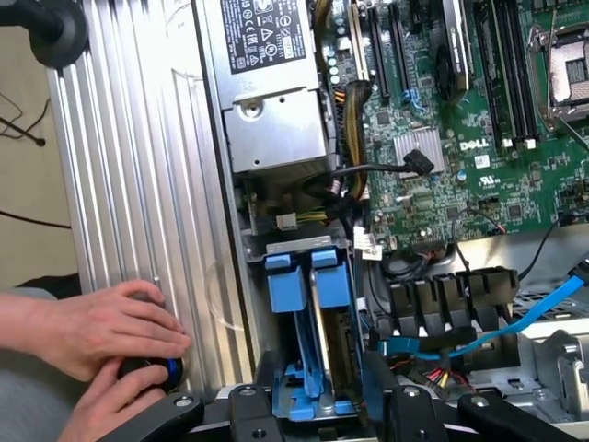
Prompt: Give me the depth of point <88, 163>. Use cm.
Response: 44.1 centimeters or so.

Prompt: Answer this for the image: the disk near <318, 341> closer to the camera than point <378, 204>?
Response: yes

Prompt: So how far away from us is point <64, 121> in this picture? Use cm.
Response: The depth is 44.1 centimeters.

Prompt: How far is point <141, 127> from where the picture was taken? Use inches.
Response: Around 16.9 inches.

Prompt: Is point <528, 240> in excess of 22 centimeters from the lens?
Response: yes

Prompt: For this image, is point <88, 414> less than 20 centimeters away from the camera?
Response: no

